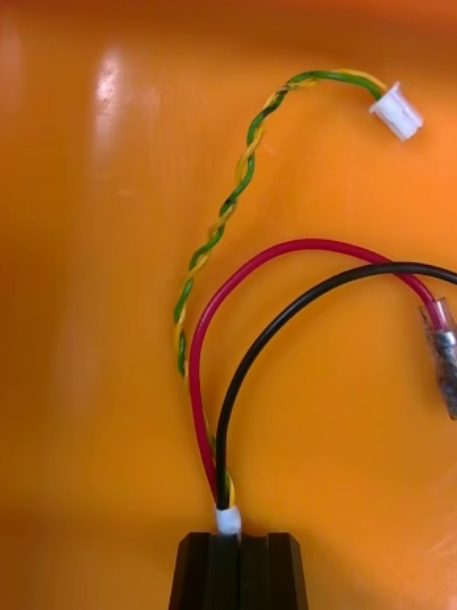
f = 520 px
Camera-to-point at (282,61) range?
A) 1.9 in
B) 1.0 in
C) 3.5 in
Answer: C)
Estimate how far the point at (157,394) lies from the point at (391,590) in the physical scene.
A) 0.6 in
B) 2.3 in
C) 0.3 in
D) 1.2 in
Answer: B)
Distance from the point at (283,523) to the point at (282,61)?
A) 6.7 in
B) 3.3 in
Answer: B)
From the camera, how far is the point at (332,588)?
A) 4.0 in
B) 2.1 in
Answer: A)
